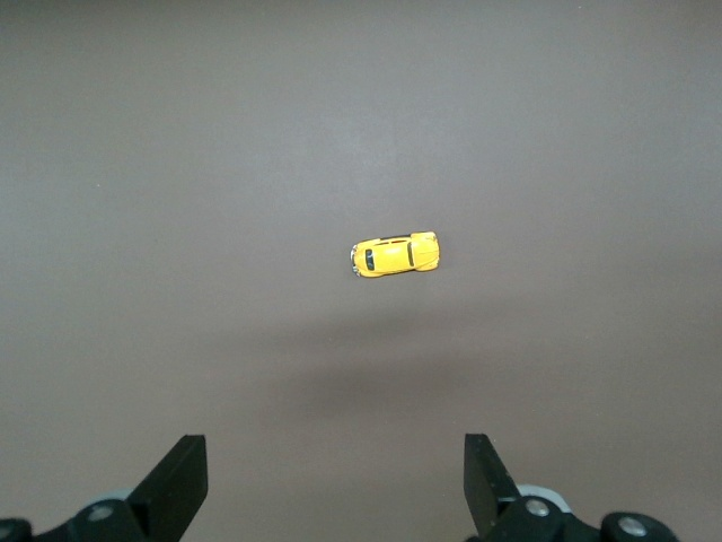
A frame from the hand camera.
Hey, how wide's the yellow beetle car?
roughly 4.5 cm

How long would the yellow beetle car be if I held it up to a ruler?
10.9 cm, roughly.

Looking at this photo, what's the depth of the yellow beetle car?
Roughly 53.1 cm from the viewpoint.

